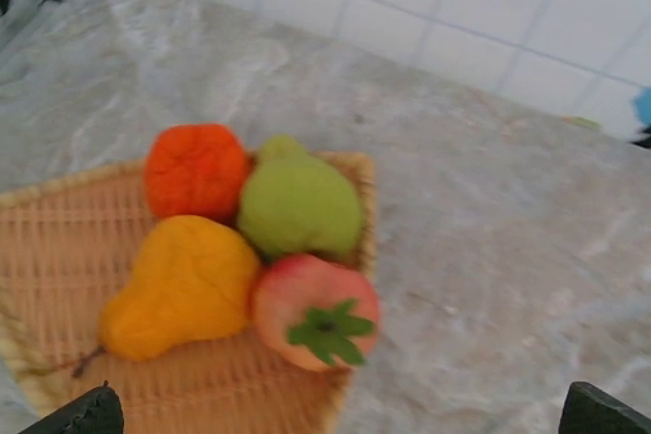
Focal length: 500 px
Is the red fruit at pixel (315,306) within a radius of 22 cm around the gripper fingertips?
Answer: Yes
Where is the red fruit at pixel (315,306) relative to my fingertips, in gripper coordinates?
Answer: 1.0 cm left, 4.9 cm down and 10.5 cm forward
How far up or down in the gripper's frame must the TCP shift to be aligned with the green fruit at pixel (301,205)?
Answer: 2.7 cm down
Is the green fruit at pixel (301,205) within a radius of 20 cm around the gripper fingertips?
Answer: Yes
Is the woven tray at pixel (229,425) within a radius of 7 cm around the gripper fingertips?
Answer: No
